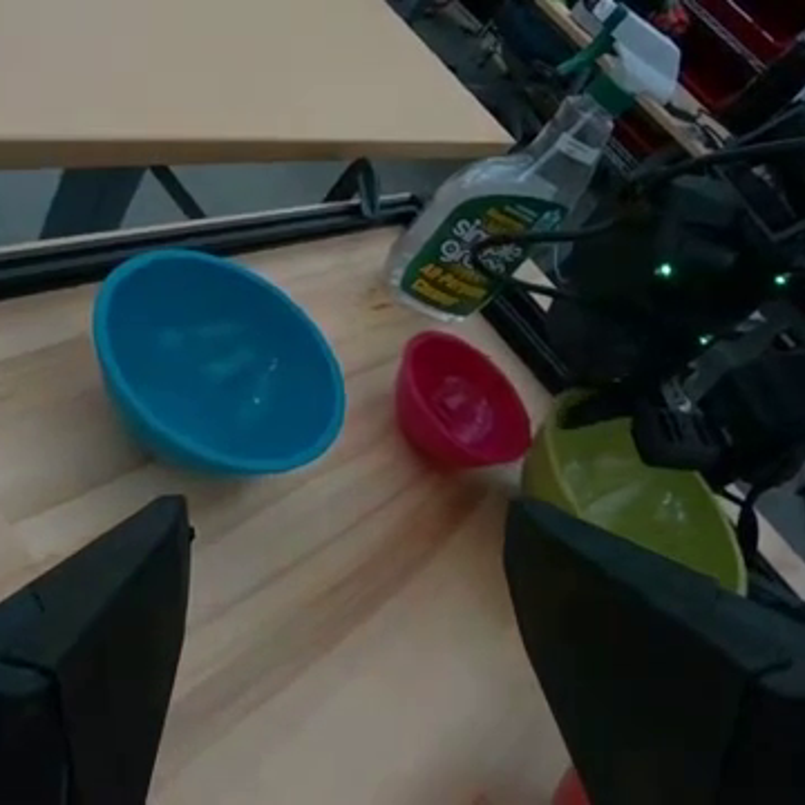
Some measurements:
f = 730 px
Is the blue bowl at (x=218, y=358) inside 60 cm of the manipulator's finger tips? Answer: Yep.
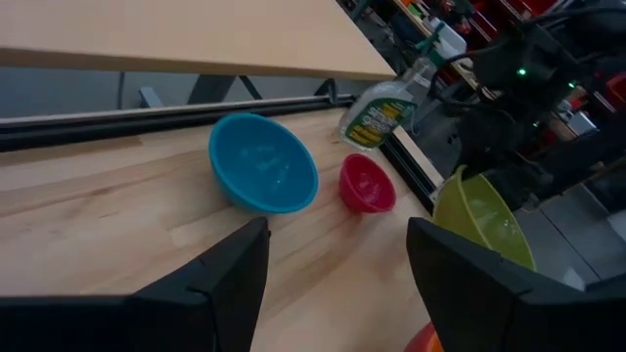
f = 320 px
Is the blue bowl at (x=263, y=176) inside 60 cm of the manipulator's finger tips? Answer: Yep.
